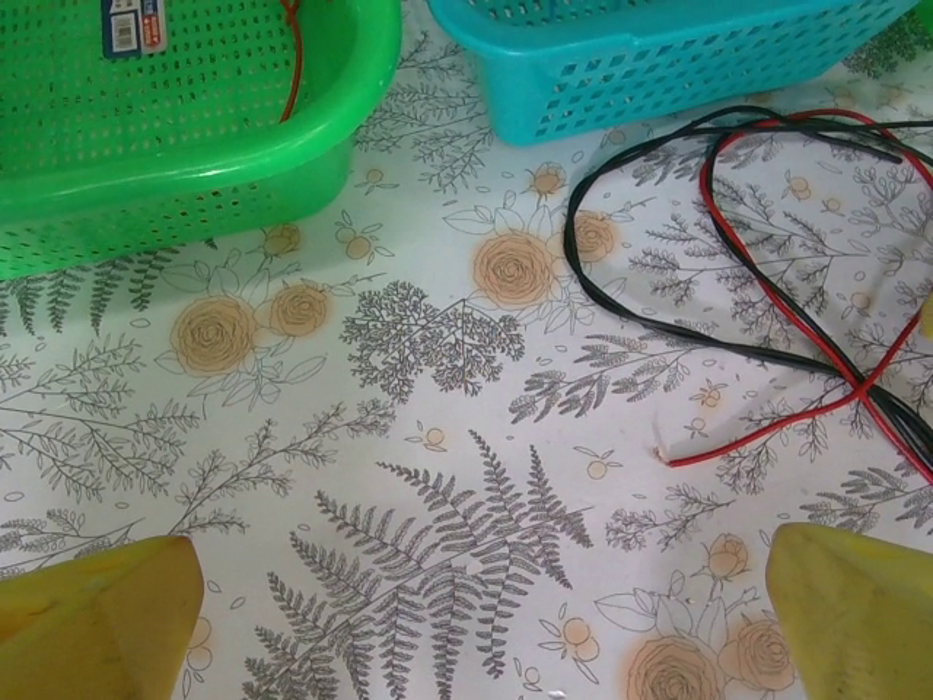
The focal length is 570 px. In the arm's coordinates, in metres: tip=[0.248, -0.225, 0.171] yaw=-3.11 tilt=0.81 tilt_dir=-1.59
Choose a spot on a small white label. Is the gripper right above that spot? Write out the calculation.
Small white label: at (142, 25)
Spot straight below the gripper: (462, 560)
Offset right in the image ~ -0.181 m
Offset up in the image ~ 0.284 m
Image right, in the arm's axes = (cos(yaw), sin(yaw)) = (cos(-3.11), sin(-3.11)) = (-1.000, -0.032)
Image up, in the arm's axes = (-sin(yaw), cos(yaw)) = (0.032, -1.000)
Move = offset right * image right + offset up * image up = -0.181 * (-1.000, -0.032) + 0.284 * (0.032, -1.000) = (0.190, -0.278) m
New position = tip + move = (0.248, -0.225) + (0.190, -0.278) = (0.438, -0.503) m
Length of the move = sqrt(0.190**2 + (-0.278)**2) = 0.337 m
Lined up (within 0.02 m)? 0.337 >= 0.02, so no
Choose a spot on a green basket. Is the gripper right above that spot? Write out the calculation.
Green basket: at (188, 175)
Spot straight below the gripper: (462, 560)
Offset right in the image ~ -0.092 m
Offset up in the image ~ 0.119 m
Image right, in the arm's axes = (cos(yaw), sin(yaw)) = (cos(-3.11), sin(-3.11)) = (-1.000, -0.032)
Image up, in the arm's axes = (-sin(yaw), cos(yaw)) = (0.032, -1.000)
Move = offset right * image right + offset up * image up = -0.092 * (-1.000, -0.032) + 0.119 * (0.032, -1.000) = (0.096, -0.116) m
New position = tip + move = (0.248, -0.225) + (0.096, -0.116) = (0.344, -0.341) m
Length of the move = sqrt(0.096**2 + (-0.116)**2) = 0.151 m
Lined up (within 0.02 m)? 0.151 >= 0.02, so no
